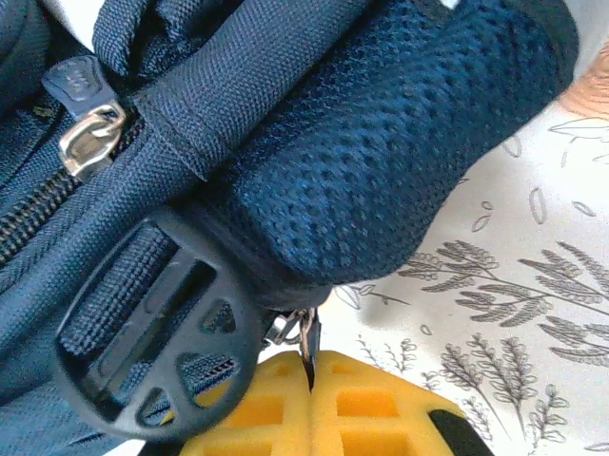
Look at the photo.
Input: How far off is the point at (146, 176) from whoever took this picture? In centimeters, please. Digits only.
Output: 6.4
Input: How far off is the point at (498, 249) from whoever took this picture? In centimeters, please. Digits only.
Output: 13.2
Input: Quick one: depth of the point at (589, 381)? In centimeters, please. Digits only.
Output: 11.7
